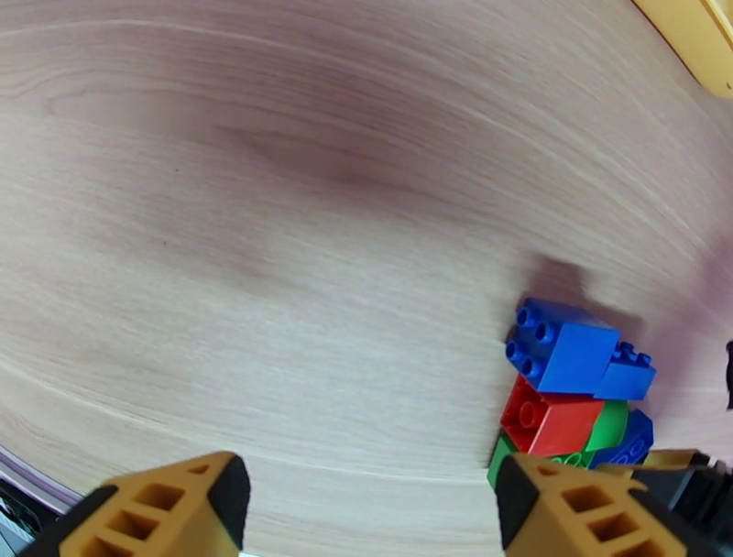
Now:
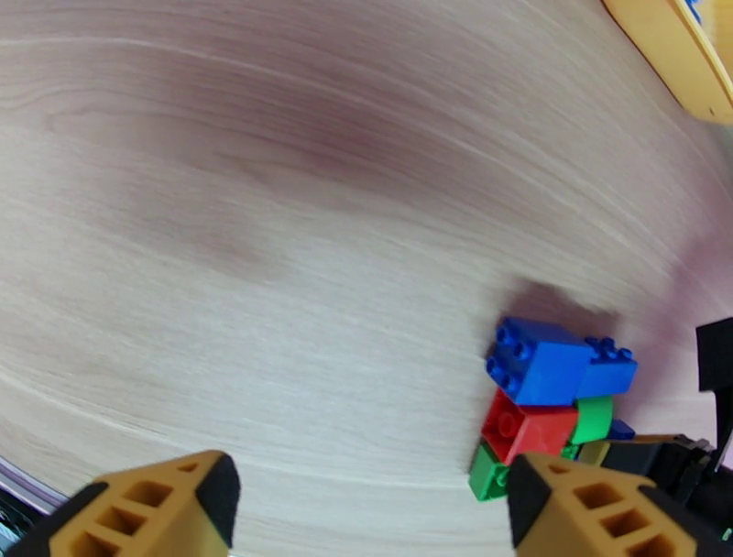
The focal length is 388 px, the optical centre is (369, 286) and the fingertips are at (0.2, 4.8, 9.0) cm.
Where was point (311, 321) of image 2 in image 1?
[318, 301]
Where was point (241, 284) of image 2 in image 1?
[241, 262]
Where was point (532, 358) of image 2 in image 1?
[555, 341]
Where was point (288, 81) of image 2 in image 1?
[289, 51]
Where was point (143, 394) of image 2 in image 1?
[143, 381]
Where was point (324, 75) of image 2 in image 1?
[327, 45]
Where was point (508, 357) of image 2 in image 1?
[530, 341]
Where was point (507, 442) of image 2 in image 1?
[528, 434]
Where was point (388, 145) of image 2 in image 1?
[396, 113]
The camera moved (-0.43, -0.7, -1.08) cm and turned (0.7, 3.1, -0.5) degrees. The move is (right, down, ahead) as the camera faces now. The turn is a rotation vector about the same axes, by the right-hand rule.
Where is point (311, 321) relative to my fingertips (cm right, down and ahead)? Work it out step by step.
Same point in image 1: (318, 301)
Lens distortion: small
With the camera's turn undone = (318, 301) rotated by (-0.7, -3.1, 0.5) degrees = (296, 305)
Disparity in y = 305 − 321 = -16 px
Pixels from centre = 305 − 286 = 19 px
Depth = (focal length × move down − pixels from centre × move ahead) ÷ disparity = (388 × (-0.7) − 19 × (-1.08)) ÷ (-16) = (-271.6 − (-20.52)) ÷ (-16) = -251.08 ÷ (-16) = 15.7 cm
Right of the camera = (x − centre x) × depth ÷ focal length = (311 − 369) × 15.7 ÷ 388 = -2.3 cm
Down from the camera = (y − centre y) × depth ÷ focal length = (321 − 286) × 15.7 ÷ 388 = 1.4 cm
Offset = (right, down, depth) − fingertips = (-2.3, 1.4, 15.7) − (0.2, 4.8, 9.0) = (-2.5, -3.4, 6.7) cm
If I closed now, would that point be between the fingertips? no
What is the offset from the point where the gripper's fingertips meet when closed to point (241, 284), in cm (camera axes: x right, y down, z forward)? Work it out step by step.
Same point in image 1: (241, 262)
Lens distortion: small
With the camera's turn undone = (241, 262) rotated by (-0.7, -3.1, 0.5) degrees = (218, 265)
Disparity in x = 218 − 241 = -23 px
Pixels from centre = 218 − 369 = -151 px
Depth = (focal length × move right − pixels from centre × move ahead) ÷ disparity = (388 × (-0.43) − (-151) × (-1.08)) ÷ (-23) = (-166.84 − 163.08) ÷ (-23) = -329.92 ÷ (-23) = 14.3 cm
Right of the camera ≈ -4.9 cm
Down from the camera ≈ -0.1 cm
Offset = (right, down, depth) − fingertips = (-4.9, -0.1, 14.3) − (0.2, 4.8, 9.0) = (-5.1, -4.9, 5.3) cm
If I closed now, would that point be between the fingertips? no
